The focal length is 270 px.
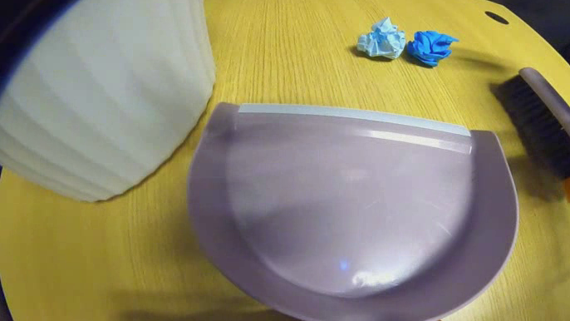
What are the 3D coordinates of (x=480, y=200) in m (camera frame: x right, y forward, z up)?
(0.126, 0.136, -0.025)

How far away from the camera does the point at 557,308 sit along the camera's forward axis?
99 mm

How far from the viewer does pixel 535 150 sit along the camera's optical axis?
0.586ft

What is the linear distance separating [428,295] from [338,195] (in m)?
0.086

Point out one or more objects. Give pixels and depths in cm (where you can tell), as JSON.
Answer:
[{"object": "pale lilac plastic dustpan", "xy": [351, 201], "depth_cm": 15.6}, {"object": "white ribbed plastic bin", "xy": [107, 88]}]

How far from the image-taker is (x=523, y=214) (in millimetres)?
150

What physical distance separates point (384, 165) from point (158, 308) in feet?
0.648

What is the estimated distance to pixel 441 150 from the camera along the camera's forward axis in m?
0.164

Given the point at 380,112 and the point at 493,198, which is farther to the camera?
the point at 380,112

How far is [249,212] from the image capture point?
0.161m

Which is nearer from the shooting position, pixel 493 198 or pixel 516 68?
pixel 493 198

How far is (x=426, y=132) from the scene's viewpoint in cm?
16.7

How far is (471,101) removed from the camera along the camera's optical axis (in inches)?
8.30

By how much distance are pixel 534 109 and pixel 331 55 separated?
220 mm

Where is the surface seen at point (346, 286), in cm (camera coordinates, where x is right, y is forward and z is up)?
(3.1, 13.1, -8.0)

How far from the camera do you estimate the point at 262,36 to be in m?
0.273

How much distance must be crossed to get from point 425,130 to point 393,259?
10.3 cm
